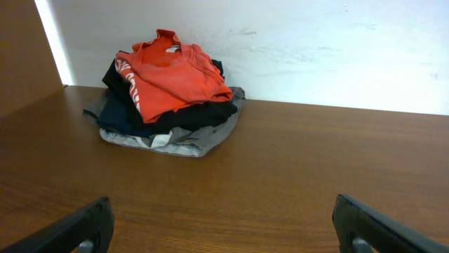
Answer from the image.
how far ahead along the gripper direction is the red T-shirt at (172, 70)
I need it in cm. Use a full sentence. The forward distance from the fingertips along the tool axis to the red T-shirt at (172, 70) is 33.3 centimeters.
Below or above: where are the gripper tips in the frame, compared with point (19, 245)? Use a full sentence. In the frame, the gripper tips are above point (19, 245).
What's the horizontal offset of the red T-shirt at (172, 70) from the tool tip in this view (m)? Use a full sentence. For the fingers to line up with the red T-shirt at (172, 70), the hand should shift 0.094 meters to the left.
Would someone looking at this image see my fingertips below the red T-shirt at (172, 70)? Yes.
